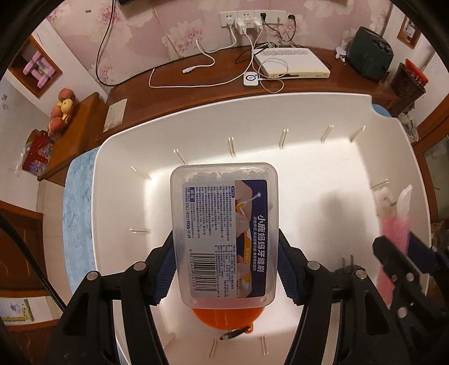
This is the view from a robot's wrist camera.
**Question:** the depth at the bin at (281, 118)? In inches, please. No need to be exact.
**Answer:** 6 inches

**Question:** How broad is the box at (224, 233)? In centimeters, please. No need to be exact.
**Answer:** 6 centimeters

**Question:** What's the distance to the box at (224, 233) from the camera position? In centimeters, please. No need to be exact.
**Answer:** 9 centimeters

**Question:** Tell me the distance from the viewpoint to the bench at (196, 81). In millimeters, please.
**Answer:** 651 millimeters

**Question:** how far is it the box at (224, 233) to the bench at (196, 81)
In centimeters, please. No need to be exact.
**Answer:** 76 centimeters

